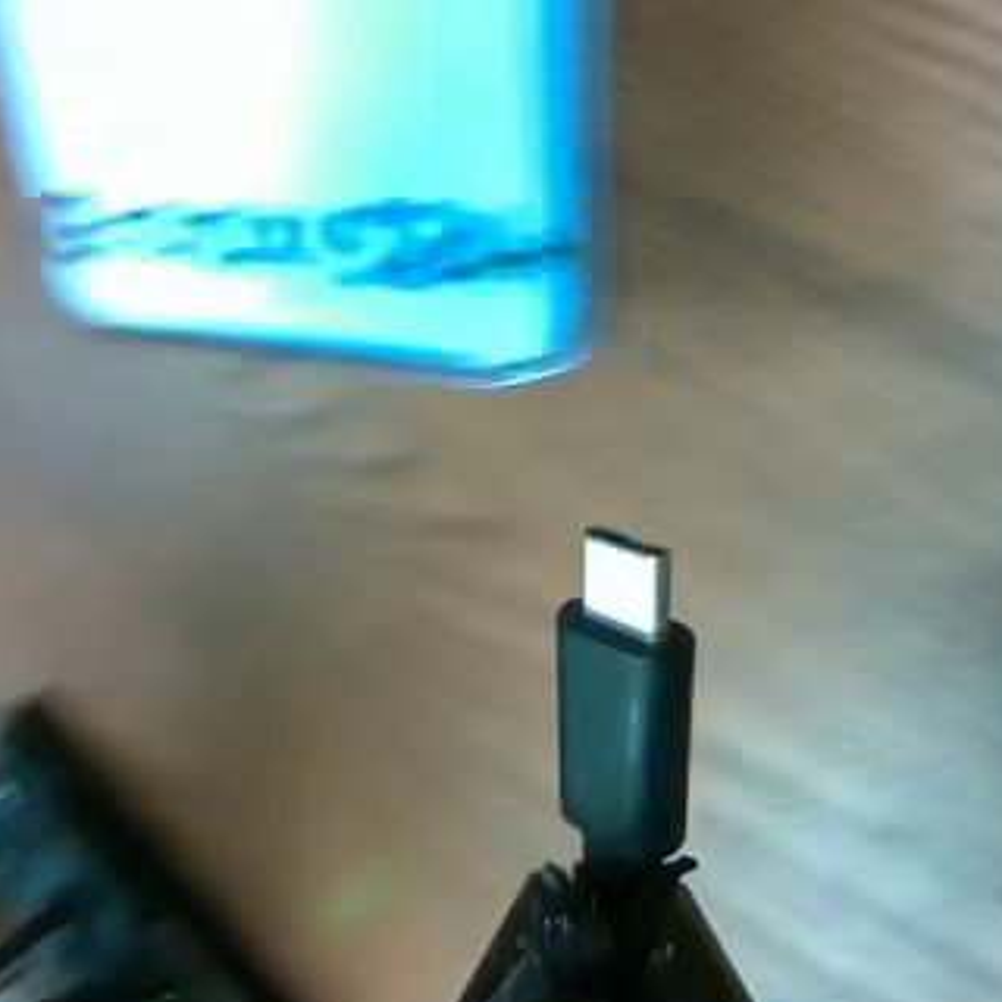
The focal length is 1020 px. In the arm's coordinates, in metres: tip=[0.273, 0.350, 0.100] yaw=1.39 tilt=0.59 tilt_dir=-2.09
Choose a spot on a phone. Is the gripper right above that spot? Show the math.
Phone: pixel (311, 167)
Where the gripper would land: (963, 622)
Offset right in the image ≈ -0.043 m
Offset up in the image ≈ 0.070 m
Image right, in the arm's axes = (cos(yaw), sin(yaw)) = (cos(1.39), sin(1.39)) = (0.180, 0.984)
Image up, in the arm's axes = (-sin(yaw), cos(yaw)) = (-0.984, 0.180)
Move = offset right × image right + offset up × image up = -0.043 × (0.180, 0.984) + 0.070 × (-0.984, 0.180) = (-0.077, -0.030) m
New position = tip + move = (0.273, 0.350) + (-0.077, -0.030) = (0.196, 0.320) m
Distance to move = √((-0.077)² + (-0.030)²) = 0.083 m
Lined up (within 0.02 m)? 0.083 ≥ 0.02, so no
